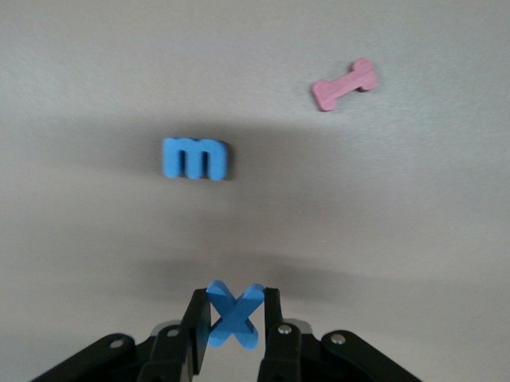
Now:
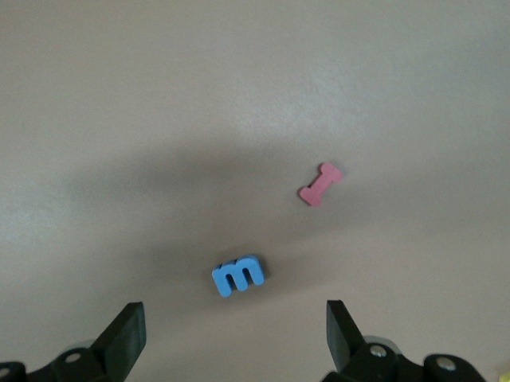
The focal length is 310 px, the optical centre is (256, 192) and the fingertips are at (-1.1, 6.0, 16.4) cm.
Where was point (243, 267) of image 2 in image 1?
[204, 149]
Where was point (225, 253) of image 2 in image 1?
[190, 125]
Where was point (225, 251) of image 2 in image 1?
[192, 123]
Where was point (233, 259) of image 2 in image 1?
[195, 138]
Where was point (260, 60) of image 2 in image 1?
out of view
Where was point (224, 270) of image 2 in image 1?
[179, 144]
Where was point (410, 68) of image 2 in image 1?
out of view
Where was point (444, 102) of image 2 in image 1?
out of view
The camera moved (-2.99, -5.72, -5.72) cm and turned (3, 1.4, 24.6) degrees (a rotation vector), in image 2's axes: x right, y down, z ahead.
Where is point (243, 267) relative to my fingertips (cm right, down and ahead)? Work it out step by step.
Match in image 1: (204, 149)
Lens distortion: small
Corrected for the turn = (204, 149) rotated by (-3, -1.4, -24.6) degrees = (187, 192)
Disparity in y = 192 - 267 = -75 px
Pixels from centre = 192 - 192 = 0 px
Depth = (focal length · move down - pixels from centre · move ahead) / disparity = (310 · (-5.72) - 0 · (-5.72)) / (-75) = (-1773.2 - 0) / (-75) = -1773.2 / (-75) = 23.6 cm
Right of the camera = (x - centre x) · depth / focal length = (243 - 256) · 23.6 / 310 = -1.0 cm
Down from the camera = (y - centre y) · depth / focal length = (267 - 192) · 23.6 / 310 = 5.7 cm
From the fingertips = (right, down, depth) - fingertips = (-1.0, 5.7, 23.6) - (-1.1, 6.0, 16.4) = (0.1, -0.3, 7.2) cm
Would closing now pinch that exact spot? no
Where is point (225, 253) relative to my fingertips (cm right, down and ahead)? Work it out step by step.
Match in image 1: (190, 125)
Lens distortion: small
Corrected for the turn = (190, 125) rotated by (-3, -1.4, -24.6) degrees = (164, 176)
Disparity in y = 176 - 253 = -77 px
Pixels from centre = 176 - 192 = -16 px
Depth = (focal length · move down - pixels from centre · move ahead) / disparity = (310 · (-5.72) - (-16) · (-5.72)) / (-77) = (-1773.2 - 91.52) / (-77) = -1864.72 / (-77) = 24.2 cm
Right of the camera = (x - centre x) · depth / focal length = (225 - 256) · 24.2 / 310 = -2.4 cm
Down from the camera = (y - centre y) · depth / focal length = (253 - 192) · 24.2 / 310 = 4.8 cm
From the fingertips = (right, down, depth) - fingertips = (-2.4, 4.8, 24.2) - (-1.1, 6.0, 16.4) = (-1.3, -1.2, 7.8) cm
Would closing now pinch that exact spot? no
